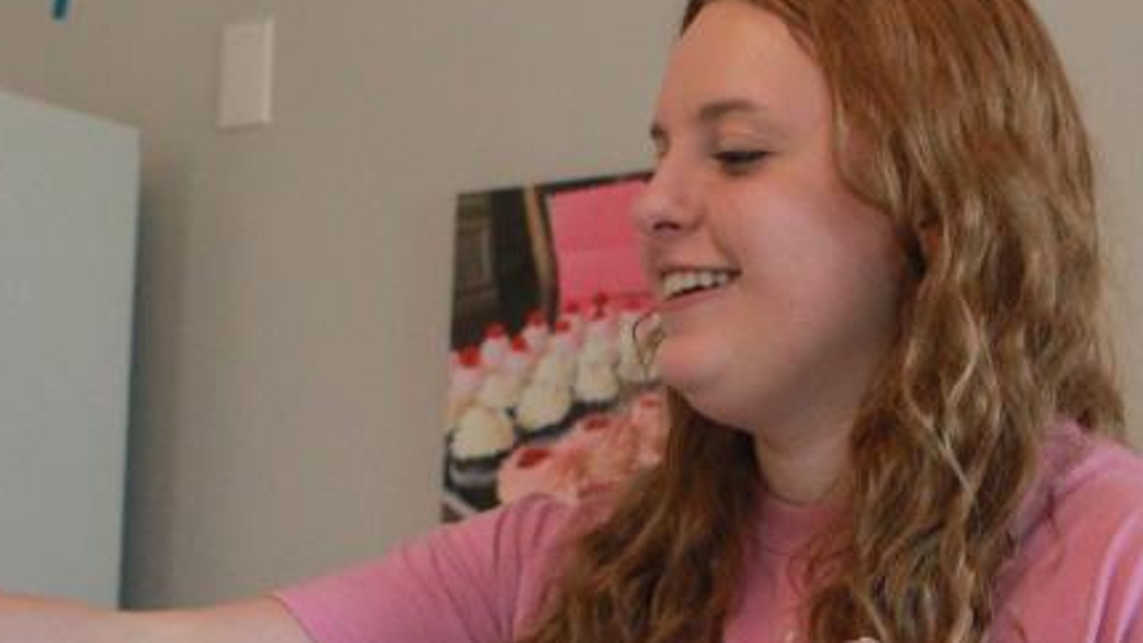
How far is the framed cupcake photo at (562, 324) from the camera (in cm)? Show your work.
Edge pixels: (532, 183), (552, 493)
Physical span ≈ 34.0 cm
Apparent span = √((552 − 532)² + (493 − 183)²) = 311 px
Focal length ≈ 3310 px
Distance from the camera = focal length × physical span / apparent span = 3310 × 34.0 / 311 = 361.9 cm
